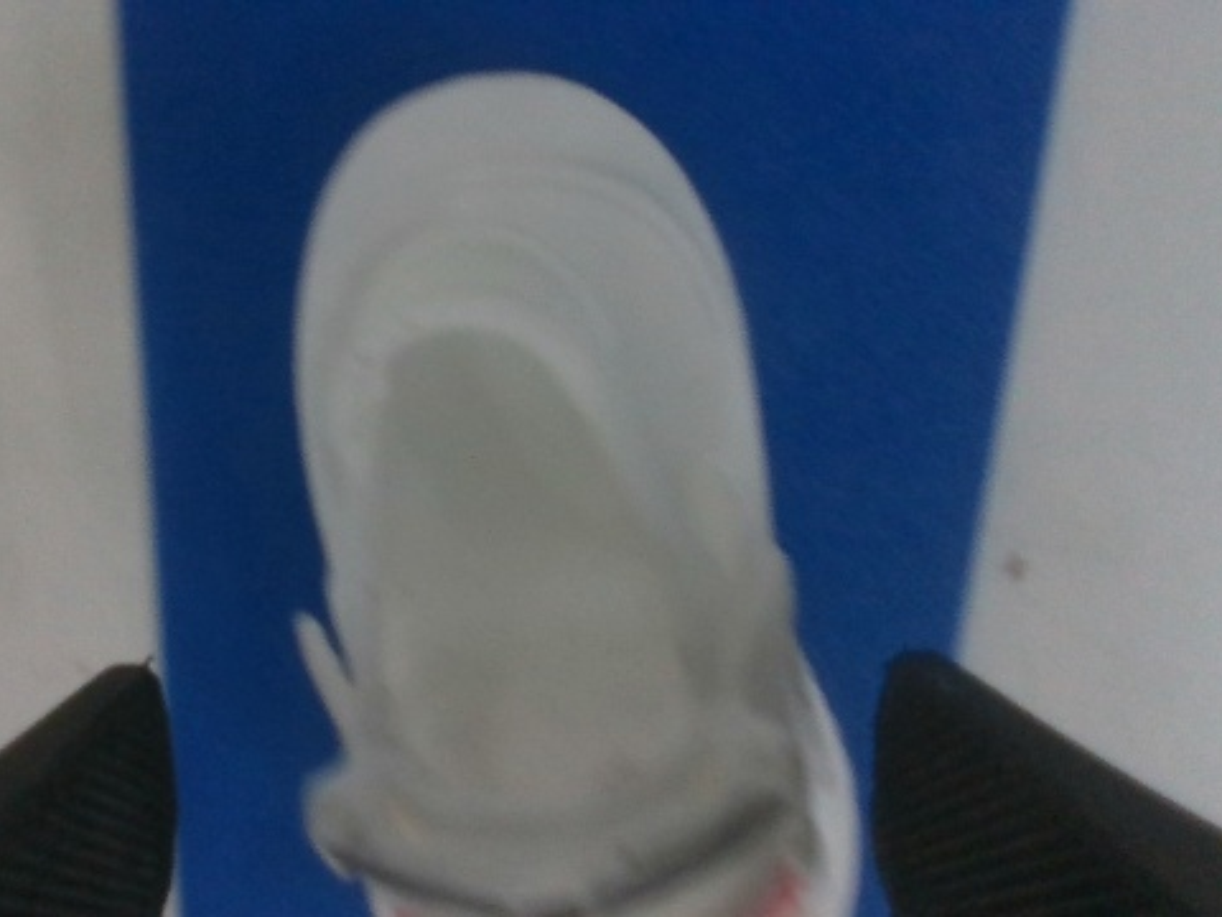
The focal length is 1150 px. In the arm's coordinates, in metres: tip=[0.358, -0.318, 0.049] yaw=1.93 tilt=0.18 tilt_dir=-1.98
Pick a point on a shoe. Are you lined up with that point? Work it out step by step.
Shoe: at (535, 485)
Where the gripper would land: (550, 638)
Offset right in the image: about -0.001 m
Offset up in the image: about 0.021 m
Image right, in the arm's axes = (cos(yaw), sin(yaw)) = (cos(1.93), sin(1.93)) = (-0.352, 0.936)
Image up, in the arm's axes = (-sin(yaw), cos(yaw)) = (-0.936, -0.352)
Move = offset right * image right + offset up * image up = -0.001 * (-0.352, 0.936) + 0.021 * (-0.936, -0.352) = (-0.019, -0.008) m
Target = tip + move = (0.358, -0.318) + (-0.019, -0.008) = (0.339, -0.326) m
Length of the move = sqrt((-0.019)^2 + (-0.008)^2) = 0.021 m
Lined up (within 0.02 m)? 0.021 >= 0.02, so no
